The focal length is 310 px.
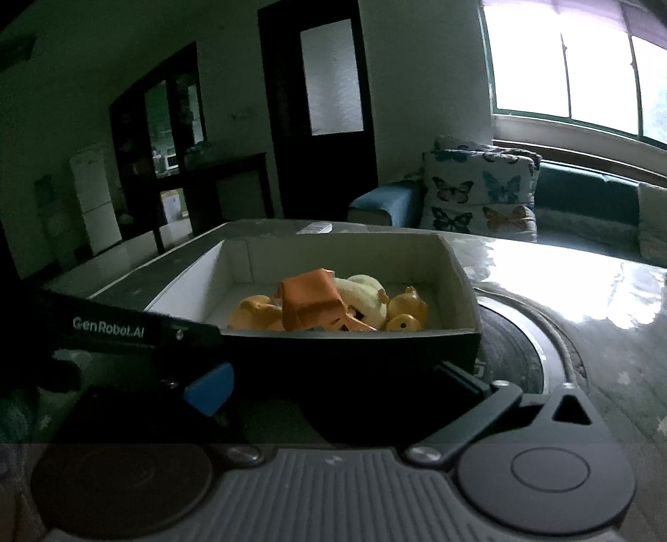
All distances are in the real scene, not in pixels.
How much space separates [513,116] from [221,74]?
2446 millimetres

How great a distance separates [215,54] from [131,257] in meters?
2.275

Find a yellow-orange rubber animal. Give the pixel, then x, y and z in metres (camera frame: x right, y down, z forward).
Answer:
(254,315), at (-0.063, 0.019, 0.257)

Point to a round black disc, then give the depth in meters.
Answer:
[513, 346], 0.268 meters

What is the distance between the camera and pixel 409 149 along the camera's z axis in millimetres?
1793

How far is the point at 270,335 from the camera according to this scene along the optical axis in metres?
0.212

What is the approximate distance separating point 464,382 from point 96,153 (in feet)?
15.535

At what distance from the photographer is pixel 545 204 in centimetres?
139.5

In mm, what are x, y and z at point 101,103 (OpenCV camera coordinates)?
(-3364, -2769, 3040)

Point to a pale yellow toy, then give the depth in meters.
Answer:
[363,293], 0.270 meters

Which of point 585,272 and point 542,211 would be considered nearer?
point 585,272

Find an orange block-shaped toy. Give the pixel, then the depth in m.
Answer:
(311, 297), 0.224 m

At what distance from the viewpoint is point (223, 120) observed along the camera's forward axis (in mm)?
2407

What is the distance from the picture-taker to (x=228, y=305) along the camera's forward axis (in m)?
0.377

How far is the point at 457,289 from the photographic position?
25.8cm

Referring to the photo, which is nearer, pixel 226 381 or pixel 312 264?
pixel 226 381

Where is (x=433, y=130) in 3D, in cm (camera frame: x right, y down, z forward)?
(62.9, -98.3, 166.4)

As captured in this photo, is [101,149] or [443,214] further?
[101,149]

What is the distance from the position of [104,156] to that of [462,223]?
4620 millimetres

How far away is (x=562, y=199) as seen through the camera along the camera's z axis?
1328 millimetres

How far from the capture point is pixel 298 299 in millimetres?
225
